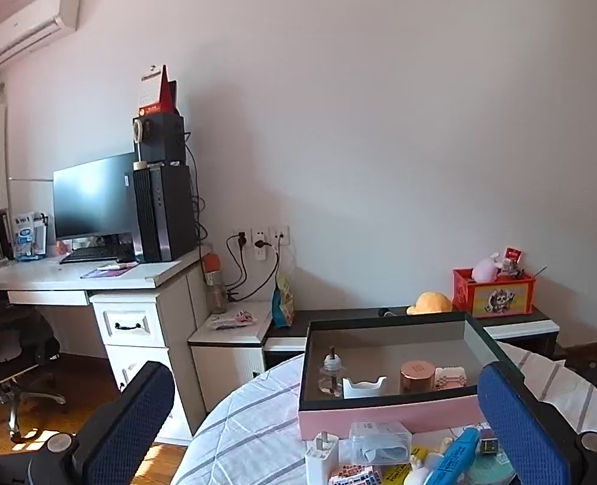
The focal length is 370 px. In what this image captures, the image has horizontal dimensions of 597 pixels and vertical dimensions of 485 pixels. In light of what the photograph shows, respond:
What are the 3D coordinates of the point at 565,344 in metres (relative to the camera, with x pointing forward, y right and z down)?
(1.530, 1.430, 0.541)

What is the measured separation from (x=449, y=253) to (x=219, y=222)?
104.6 centimetres

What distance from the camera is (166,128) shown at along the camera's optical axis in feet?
4.44

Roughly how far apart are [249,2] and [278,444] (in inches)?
69.63

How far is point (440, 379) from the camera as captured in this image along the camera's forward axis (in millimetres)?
444

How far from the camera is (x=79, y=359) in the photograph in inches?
76.60

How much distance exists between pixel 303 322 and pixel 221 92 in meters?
1.09

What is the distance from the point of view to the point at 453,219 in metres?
1.51

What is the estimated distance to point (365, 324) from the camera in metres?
0.60

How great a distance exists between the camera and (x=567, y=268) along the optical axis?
146.9cm

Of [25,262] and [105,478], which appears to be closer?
[105,478]

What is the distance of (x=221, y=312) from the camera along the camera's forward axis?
156.5 centimetres

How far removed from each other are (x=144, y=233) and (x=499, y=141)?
5.099 ft

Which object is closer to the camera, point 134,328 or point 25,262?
point 134,328

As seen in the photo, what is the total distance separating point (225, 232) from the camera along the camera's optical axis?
1.65 meters

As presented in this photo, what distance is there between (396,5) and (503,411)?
177.8 centimetres

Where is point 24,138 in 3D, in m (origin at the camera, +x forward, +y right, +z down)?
(1.737, -1.710, -0.659)

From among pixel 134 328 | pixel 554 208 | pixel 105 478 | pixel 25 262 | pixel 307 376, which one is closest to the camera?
pixel 105 478

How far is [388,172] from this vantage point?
1.52 metres

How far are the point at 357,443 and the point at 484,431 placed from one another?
15.6 centimetres

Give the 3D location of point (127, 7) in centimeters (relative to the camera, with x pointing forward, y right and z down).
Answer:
(153.1, -94.5, -127.7)

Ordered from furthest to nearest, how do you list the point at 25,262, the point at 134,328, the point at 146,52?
the point at 25,262 → the point at 146,52 → the point at 134,328

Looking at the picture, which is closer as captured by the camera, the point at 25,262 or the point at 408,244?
the point at 408,244
